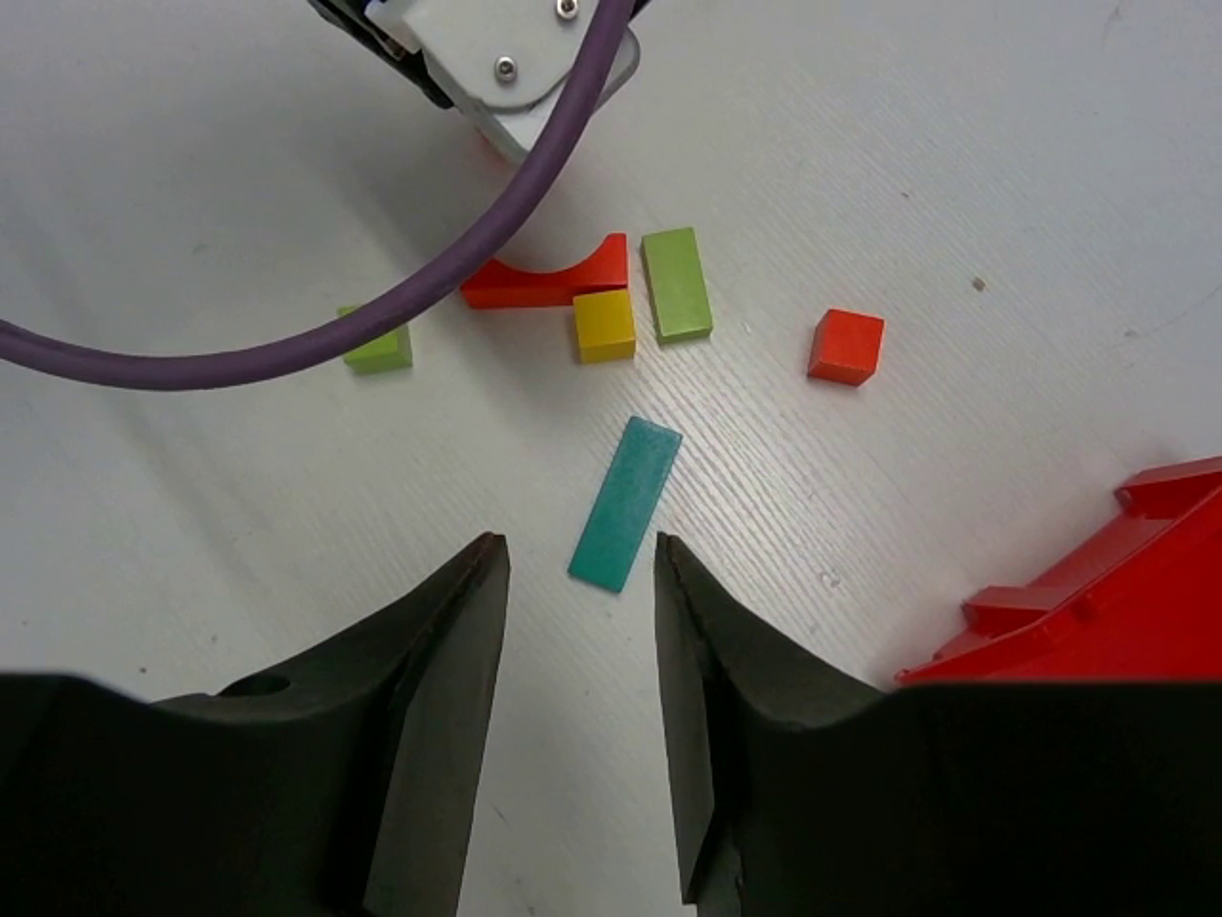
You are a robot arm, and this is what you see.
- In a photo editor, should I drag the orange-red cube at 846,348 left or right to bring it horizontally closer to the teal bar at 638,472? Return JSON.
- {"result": "left"}
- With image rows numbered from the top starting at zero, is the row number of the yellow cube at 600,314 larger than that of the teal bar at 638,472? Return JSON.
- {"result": "no"}
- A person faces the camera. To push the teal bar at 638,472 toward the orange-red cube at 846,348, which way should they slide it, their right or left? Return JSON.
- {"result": "left"}
